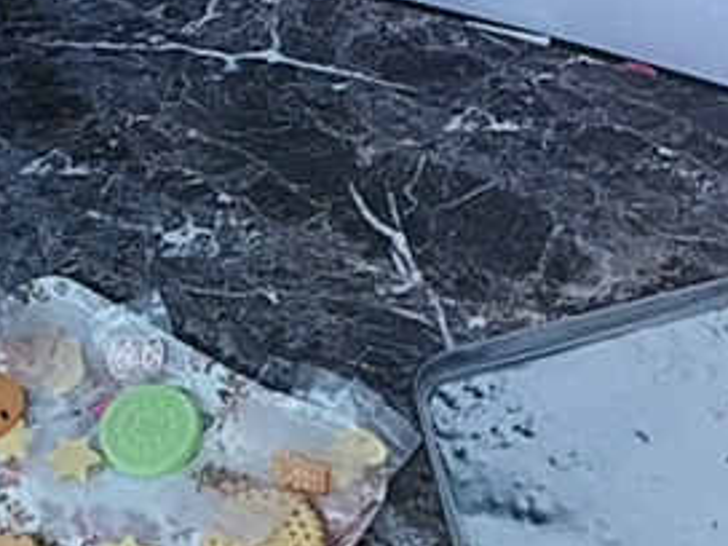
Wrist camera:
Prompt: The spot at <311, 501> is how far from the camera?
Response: Estimated at 14.3in.

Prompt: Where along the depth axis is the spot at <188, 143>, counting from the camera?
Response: Approximately 20.7in.

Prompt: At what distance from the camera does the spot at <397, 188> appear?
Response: Roughly 19.5in from the viewpoint.

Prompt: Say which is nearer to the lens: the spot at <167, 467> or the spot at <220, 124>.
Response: The spot at <167, 467> is nearer.

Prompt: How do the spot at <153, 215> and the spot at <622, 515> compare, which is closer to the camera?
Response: The spot at <622, 515> is closer.

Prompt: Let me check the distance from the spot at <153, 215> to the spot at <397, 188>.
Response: Roughly 5.2in in a straight line.

